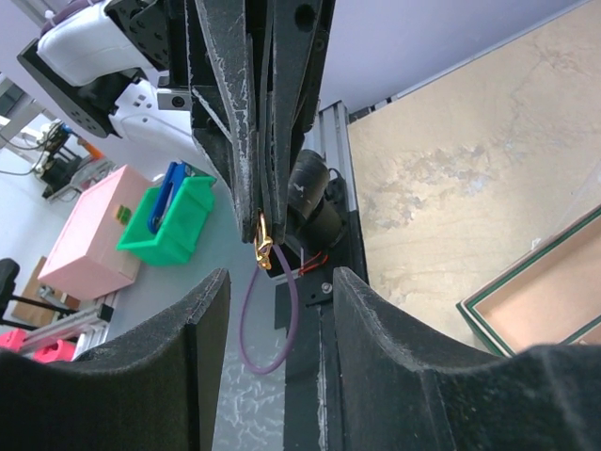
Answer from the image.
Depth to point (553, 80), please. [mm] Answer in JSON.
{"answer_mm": 511}

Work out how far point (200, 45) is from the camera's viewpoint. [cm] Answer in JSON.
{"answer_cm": 16.8}

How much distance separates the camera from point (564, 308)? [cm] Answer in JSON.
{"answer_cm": 32.3}

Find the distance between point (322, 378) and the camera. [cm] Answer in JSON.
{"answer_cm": 44.0}

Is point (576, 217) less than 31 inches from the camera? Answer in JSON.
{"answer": true}

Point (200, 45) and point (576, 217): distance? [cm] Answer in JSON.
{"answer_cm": 39.1}

